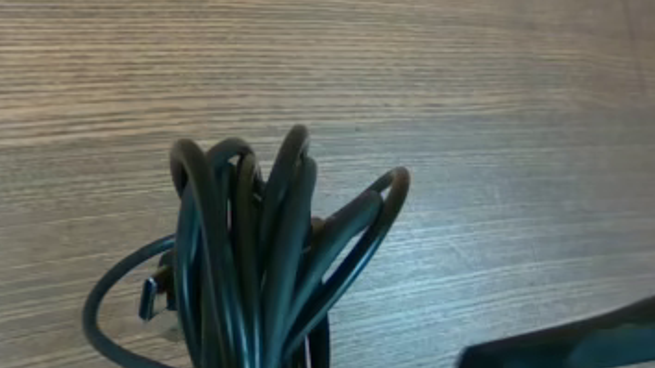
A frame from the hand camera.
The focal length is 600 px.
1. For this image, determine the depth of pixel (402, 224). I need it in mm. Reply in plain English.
Relative to the camera, pixel (402, 224) sits at a depth of 302 mm.
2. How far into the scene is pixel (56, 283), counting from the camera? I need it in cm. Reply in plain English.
Looking through the camera, pixel (56, 283) is about 21.3 cm away.
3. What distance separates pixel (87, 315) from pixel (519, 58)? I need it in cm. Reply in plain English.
From pixel (87, 315) to pixel (519, 58) it is 28.0 cm.
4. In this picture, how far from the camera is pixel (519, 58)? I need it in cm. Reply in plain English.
Measured from the camera, pixel (519, 58) is 36.9 cm away.
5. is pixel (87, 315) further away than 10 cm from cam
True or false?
true
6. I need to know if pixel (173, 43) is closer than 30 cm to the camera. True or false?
true
